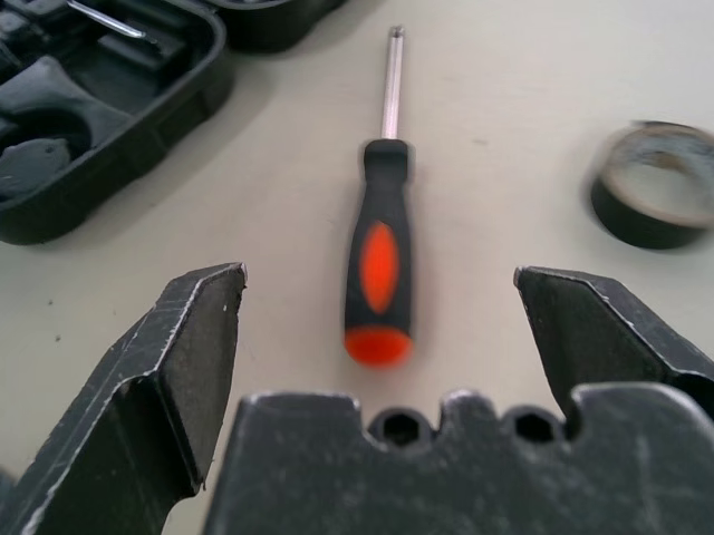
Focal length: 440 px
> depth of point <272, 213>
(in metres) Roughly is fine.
0.18
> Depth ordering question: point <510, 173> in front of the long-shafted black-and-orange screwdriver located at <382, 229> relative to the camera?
No
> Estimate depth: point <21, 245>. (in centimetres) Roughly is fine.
17
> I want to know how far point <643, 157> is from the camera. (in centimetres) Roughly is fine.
17
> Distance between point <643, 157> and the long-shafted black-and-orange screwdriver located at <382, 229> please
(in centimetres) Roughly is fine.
11
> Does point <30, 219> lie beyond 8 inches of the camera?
No
